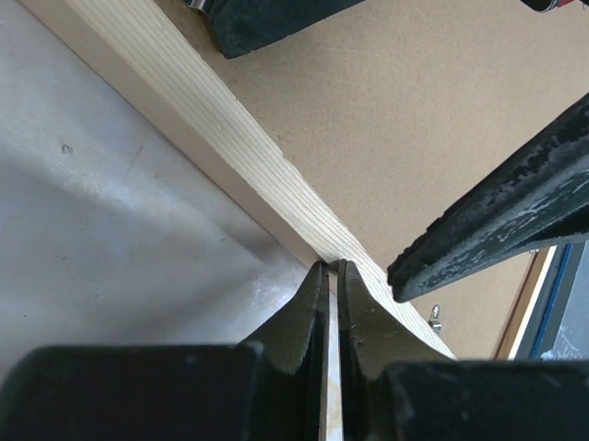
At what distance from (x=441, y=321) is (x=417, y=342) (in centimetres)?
17.6

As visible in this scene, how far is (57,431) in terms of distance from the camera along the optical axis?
32mm

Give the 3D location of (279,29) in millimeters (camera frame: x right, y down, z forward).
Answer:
(-4, -54, 121)

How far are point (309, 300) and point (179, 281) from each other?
4.5 cm

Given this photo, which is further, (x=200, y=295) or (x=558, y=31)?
(x=558, y=31)

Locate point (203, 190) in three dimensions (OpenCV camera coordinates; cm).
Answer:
(-2.7, -0.9, 13.2)

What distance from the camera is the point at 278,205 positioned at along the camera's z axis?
12.8 cm

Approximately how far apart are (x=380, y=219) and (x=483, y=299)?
0.456 ft

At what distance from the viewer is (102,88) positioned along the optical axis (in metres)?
0.108

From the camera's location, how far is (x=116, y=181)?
0.376 feet

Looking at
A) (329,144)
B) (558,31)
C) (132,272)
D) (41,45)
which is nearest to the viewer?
(41,45)

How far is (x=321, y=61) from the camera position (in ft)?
0.490

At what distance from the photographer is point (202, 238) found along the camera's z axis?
0.134 meters

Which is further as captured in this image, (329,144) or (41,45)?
(329,144)

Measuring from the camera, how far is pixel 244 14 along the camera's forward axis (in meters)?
0.113

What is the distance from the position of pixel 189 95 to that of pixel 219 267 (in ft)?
0.191

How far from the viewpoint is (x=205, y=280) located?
0.452 feet

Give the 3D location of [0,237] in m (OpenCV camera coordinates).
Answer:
(-0.065, 0.004, 0.101)

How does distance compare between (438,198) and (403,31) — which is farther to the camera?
(438,198)

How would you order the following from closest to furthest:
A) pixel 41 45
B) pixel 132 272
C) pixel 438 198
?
pixel 41 45, pixel 132 272, pixel 438 198

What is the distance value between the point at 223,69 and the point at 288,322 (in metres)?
0.075

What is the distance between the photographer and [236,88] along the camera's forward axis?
127mm

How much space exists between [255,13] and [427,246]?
0.269 feet
